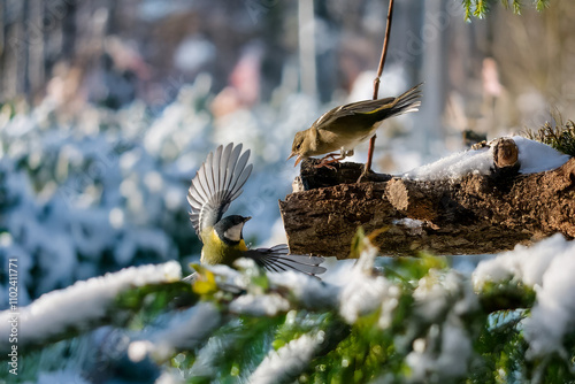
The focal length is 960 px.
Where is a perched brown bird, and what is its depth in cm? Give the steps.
Position in the image: (350, 127)
Opposite edges: (288, 158), (420, 92)
Size in the image = √((420 - 288)² + (158 - 92)²) = 148 px
Physical size ≈ 14.1 cm
Depth = focal length · physical size / size in the image = 960 · 14.1 / 148 = 91.5 cm
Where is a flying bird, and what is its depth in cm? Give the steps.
Position in the image: (231, 227)
Opposite edges: (200, 167), (273, 270)
Size in the image = √((273 - 200)² + (270 - 167)²) = 126 px
Physical size ≈ 13.8 cm
Depth = focal length · physical size / size in the image = 960 · 13.8 / 126 = 105.1 cm
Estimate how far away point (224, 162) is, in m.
1.048
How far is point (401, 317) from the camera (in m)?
0.656
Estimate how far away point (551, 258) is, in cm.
66.8
